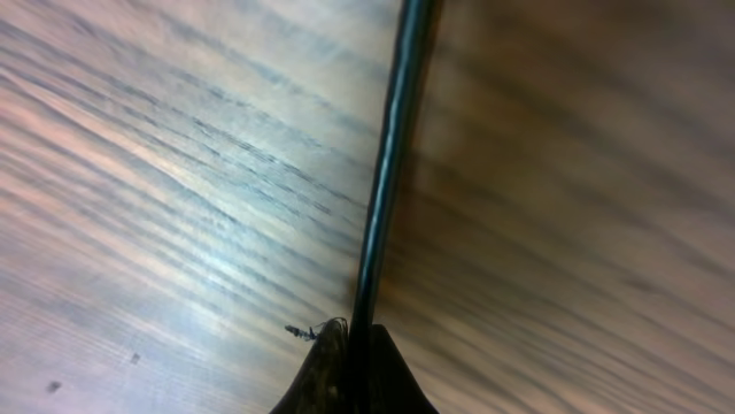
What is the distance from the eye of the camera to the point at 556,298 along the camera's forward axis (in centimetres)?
9.0

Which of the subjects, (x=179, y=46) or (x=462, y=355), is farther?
(x=462, y=355)

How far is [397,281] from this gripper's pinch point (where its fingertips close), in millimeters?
18

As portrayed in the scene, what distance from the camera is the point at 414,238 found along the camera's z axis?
0.086 meters

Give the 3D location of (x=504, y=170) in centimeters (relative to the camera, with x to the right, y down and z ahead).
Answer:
(2.8, -0.7, 7.4)

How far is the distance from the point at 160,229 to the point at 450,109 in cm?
7.9

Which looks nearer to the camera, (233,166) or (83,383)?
(233,166)

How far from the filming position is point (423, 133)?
0.235ft

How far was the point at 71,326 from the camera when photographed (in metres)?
0.132

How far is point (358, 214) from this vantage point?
0.085m

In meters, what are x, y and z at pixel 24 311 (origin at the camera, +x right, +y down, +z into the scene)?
(-0.121, 0.038, 0.131)

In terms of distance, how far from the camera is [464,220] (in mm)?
81

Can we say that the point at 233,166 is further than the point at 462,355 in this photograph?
No

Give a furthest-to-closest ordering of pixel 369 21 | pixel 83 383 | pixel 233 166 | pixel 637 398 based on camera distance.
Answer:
1. pixel 83 383
2. pixel 637 398
3. pixel 233 166
4. pixel 369 21

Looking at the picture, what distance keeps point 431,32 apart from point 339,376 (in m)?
0.061

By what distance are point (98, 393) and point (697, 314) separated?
0.215 meters

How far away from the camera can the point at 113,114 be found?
80mm

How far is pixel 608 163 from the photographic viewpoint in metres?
0.070

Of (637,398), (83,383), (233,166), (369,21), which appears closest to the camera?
(369,21)

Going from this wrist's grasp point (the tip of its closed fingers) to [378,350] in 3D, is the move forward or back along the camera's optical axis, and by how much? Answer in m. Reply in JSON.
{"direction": "back", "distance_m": 0.019}

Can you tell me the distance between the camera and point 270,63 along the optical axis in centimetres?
6.9

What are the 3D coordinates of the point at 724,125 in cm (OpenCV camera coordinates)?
(6.2, -1.4, 6.3)

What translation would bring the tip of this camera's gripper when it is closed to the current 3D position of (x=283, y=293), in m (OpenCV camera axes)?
(-0.023, -0.010, 0.010)

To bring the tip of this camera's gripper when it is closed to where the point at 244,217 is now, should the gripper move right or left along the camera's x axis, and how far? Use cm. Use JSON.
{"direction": "left", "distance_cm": 2.9}

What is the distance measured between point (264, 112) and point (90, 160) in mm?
48

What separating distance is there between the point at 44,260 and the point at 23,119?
0.050m

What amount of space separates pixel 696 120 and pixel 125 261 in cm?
13.7
